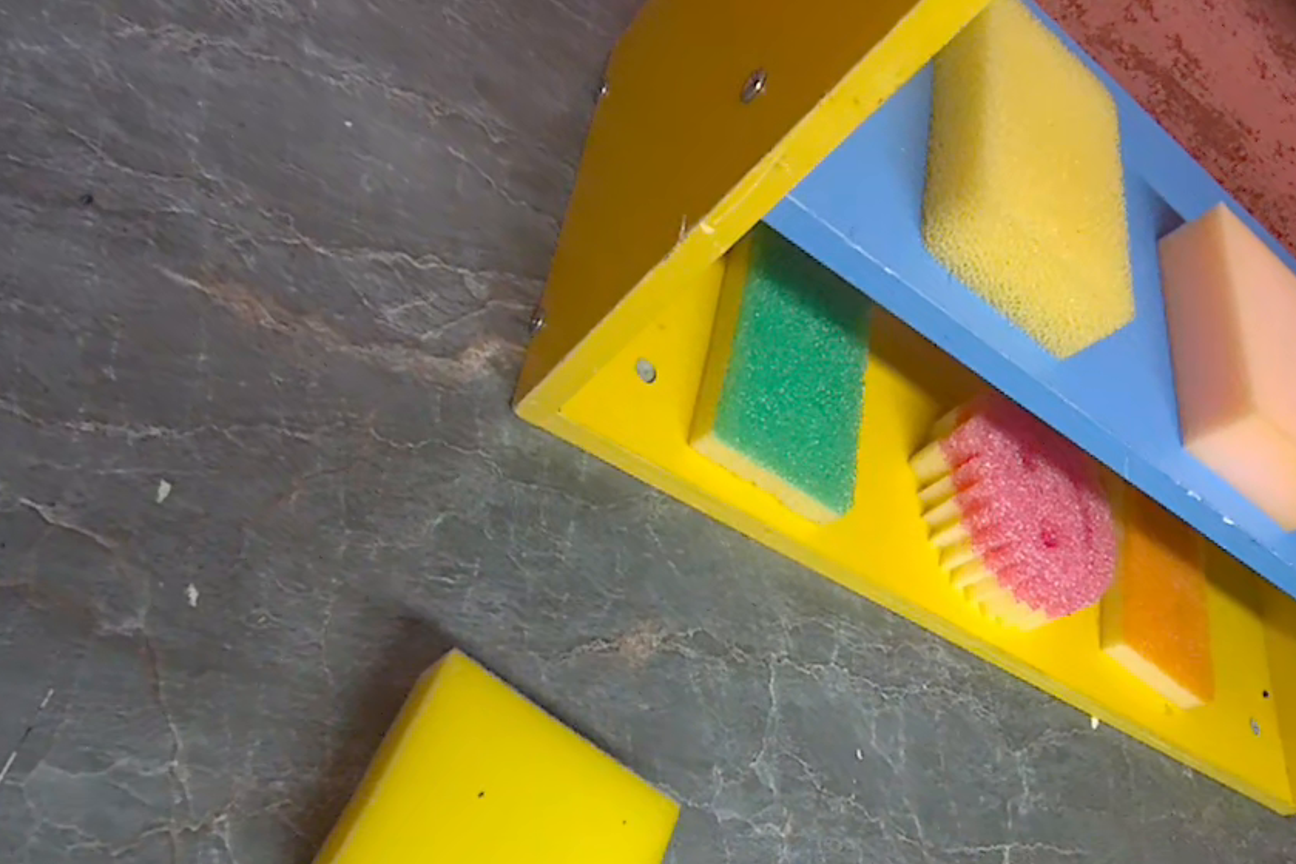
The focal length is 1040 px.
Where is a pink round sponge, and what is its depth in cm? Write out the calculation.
Pixel: (1014, 500)
Edges: (965, 405), (1064, 614)
Size in pixels = sqrt((1064 - 965)**2 + (614 - 405)**2) = 231 px
True size ~ 9.9 cm
Distance = focal length * true size / size in pixels = 1040 * 9.9 / 231 = 44.6 cm
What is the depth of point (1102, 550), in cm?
49.8
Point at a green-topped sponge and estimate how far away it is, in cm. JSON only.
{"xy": [776, 423], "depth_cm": 41.5}
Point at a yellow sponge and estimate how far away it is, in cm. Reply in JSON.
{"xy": [1023, 135], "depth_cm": 33.0}
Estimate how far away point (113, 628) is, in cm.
27.2
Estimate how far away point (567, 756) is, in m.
0.307
